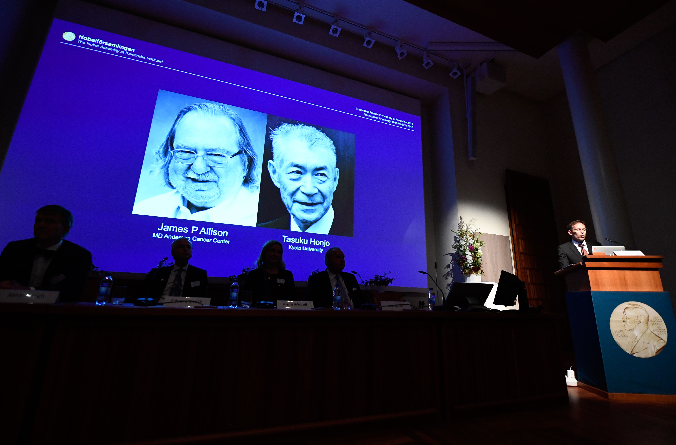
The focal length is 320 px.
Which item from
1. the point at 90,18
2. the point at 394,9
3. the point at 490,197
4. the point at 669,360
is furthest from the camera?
the point at 490,197

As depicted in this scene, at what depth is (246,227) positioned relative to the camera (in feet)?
12.1

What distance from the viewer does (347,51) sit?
4.74 meters

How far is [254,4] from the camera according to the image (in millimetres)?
4294

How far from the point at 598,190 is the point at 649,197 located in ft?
4.70

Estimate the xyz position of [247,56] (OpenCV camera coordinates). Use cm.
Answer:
(-123, -226, 436)

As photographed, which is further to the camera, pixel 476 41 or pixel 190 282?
pixel 476 41

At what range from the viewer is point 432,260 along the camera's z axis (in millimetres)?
5202

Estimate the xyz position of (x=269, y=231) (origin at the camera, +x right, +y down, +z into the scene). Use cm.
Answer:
(-81, 11, 379)

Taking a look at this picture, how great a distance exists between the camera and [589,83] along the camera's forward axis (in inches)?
172

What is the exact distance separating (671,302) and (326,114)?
5208mm

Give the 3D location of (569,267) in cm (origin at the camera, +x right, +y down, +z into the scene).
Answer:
(194, 37, 276)

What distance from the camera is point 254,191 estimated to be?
12.6 feet

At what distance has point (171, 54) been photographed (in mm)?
3874

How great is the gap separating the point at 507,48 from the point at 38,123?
6.25 metres

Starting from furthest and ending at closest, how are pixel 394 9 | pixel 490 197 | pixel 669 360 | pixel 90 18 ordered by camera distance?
pixel 490 197 > pixel 394 9 > pixel 90 18 > pixel 669 360

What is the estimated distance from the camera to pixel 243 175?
3.81m

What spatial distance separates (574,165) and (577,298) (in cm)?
439

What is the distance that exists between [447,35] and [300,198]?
348 cm

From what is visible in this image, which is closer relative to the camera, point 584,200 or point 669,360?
point 669,360

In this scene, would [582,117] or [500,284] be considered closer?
[500,284]

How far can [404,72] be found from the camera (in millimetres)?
5120

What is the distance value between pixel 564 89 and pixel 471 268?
4.32 metres
